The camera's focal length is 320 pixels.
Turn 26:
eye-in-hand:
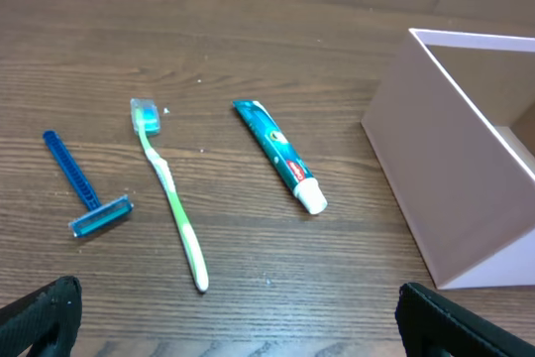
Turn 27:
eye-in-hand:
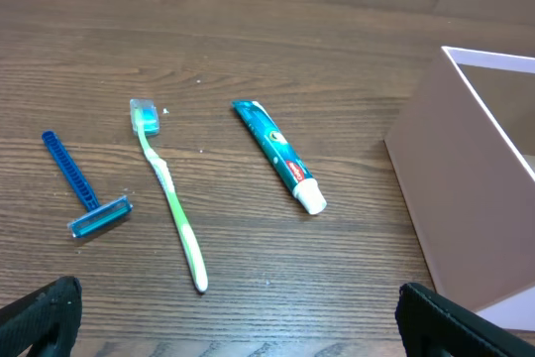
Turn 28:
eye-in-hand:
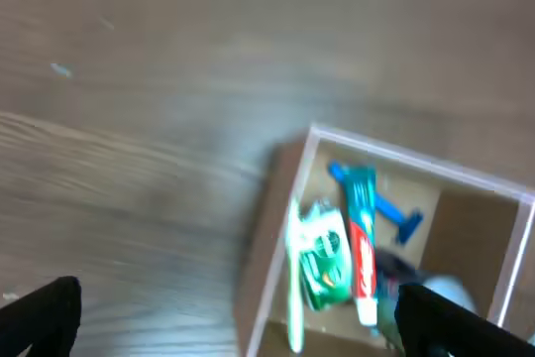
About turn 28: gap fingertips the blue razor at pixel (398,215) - 291 mm
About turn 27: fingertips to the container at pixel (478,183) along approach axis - 109 mm
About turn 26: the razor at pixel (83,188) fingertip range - 195 mm
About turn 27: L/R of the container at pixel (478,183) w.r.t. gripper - Right
